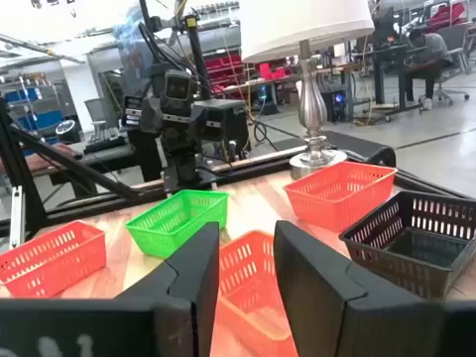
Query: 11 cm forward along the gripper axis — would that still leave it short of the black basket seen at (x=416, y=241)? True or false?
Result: True.
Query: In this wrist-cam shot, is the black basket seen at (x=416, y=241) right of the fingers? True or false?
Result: True.
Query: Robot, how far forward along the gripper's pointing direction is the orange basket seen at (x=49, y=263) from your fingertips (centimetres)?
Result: 29.0 cm.
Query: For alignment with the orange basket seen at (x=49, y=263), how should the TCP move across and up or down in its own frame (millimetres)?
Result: Left: 250 mm, down: 214 mm.
